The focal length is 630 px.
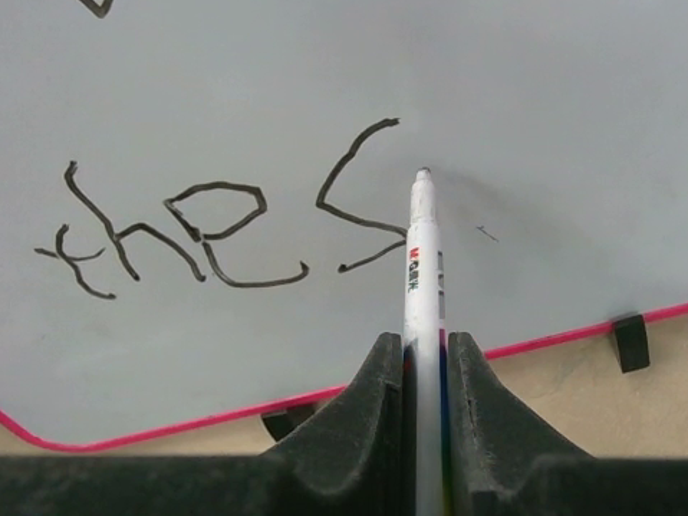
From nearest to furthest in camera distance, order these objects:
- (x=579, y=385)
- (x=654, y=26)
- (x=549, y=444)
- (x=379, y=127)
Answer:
1. (x=549, y=444)
2. (x=654, y=26)
3. (x=379, y=127)
4. (x=579, y=385)

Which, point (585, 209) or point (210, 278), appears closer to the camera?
point (585, 209)

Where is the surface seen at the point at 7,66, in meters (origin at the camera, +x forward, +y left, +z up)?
(0.195, 0.095, 0.054)

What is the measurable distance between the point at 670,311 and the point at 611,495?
0.249 meters

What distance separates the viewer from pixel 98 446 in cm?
31.8

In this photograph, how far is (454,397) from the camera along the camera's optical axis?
9.9 centimetres

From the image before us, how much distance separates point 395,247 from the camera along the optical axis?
23.2 centimetres

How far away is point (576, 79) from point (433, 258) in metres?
0.074

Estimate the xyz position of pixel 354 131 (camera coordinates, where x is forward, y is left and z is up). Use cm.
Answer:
(20.1, -0.4, 4.0)

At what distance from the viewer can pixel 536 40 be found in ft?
0.580

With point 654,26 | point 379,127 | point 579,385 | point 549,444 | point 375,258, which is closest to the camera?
point 549,444

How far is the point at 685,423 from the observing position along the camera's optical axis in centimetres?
26.4

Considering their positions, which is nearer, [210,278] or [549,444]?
[549,444]

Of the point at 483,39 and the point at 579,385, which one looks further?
the point at 579,385

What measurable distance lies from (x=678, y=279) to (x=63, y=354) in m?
0.256

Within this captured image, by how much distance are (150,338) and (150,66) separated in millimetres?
120

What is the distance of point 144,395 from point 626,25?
0.805ft

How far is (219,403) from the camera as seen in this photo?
294 millimetres

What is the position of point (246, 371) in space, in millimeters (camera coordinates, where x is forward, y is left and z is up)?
(280, 42, -50)

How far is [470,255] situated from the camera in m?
0.232

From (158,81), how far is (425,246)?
0.094 metres

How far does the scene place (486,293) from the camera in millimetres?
245

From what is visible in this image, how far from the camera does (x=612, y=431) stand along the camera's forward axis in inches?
10.72
